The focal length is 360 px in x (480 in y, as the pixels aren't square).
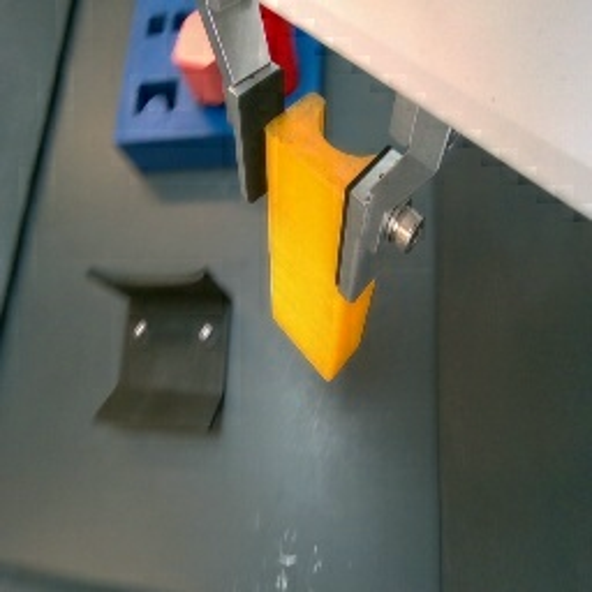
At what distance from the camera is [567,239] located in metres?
0.254

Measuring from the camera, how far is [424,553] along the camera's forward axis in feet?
1.006

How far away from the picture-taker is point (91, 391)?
0.393 meters

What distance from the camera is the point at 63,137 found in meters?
0.477

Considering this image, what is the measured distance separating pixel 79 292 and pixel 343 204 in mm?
403

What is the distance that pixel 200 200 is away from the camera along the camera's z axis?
0.420 meters

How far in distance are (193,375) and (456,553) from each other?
0.264 meters

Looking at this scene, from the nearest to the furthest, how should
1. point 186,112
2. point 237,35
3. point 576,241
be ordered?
point 237,35, point 576,241, point 186,112

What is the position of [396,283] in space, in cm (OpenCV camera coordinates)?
(10.7, -0.9, 35.9)

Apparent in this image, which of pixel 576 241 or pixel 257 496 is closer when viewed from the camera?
pixel 576 241

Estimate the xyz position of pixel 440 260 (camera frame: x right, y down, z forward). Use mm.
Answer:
(146, -26, 346)

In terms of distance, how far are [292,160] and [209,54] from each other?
252 millimetres

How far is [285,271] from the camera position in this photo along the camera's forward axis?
0.171 m

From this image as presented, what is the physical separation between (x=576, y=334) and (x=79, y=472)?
0.452 metres

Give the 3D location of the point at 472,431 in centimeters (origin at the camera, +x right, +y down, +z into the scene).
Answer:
(14.9, 8.2, 29.0)

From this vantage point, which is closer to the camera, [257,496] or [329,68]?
[257,496]

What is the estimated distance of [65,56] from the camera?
50.9 centimetres

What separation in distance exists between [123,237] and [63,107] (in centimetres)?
19.0

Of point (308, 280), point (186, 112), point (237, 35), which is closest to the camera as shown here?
point (237, 35)

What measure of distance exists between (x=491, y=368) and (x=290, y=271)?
0.677 ft

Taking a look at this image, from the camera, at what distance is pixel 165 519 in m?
0.351

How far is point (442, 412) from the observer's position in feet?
1.039

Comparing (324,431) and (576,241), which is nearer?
(576,241)
